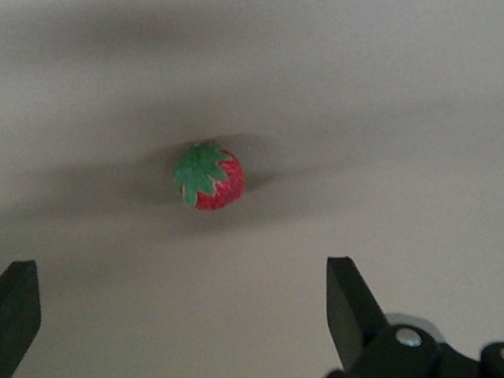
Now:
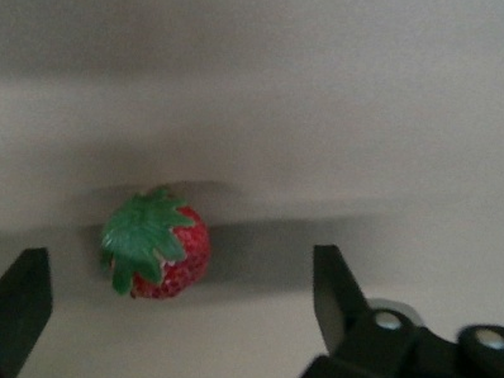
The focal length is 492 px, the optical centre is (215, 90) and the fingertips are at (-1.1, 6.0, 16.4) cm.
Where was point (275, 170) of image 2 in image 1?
[299, 125]
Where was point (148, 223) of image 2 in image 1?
[203, 161]
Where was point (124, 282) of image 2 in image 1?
[191, 197]
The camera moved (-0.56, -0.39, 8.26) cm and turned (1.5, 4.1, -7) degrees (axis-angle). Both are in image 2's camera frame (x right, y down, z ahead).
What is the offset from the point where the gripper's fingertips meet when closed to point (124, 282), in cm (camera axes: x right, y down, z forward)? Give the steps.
Same point in image 1: (191, 197)
Lens distortion: small
With the camera's turn undone = (191, 197) rotated by (-1.5, -4.1, 7) degrees = (141, 205)
Parallax in y = 205 - 282 = -77 px
Pixels from centre = 205 - 90 = 115 px
Depth = (focal length * move down - pixels from centre * move ahead) / parallax = (492 * (-0.39) - 115 * 8.26) / (-77) = (-191.88 - 949.9) / (-77) = -1141.78 / (-77) = 14.8 cm
Right of the camera = (x - centre x) * depth / focal length = (124 - 215) * 14.8 / 492 = -2.7 cm
Down from the camera = (y - centre y) * depth / focal length = (282 - 90) * 14.8 / 492 = 5.8 cm
From the fingertips = (right, down, depth) - fingertips = (-2.7, 5.8, 14.8) - (-1.1, 6.0, 16.4) = (-1.6, -0.2, -1.6) cm
Between the fingers? yes
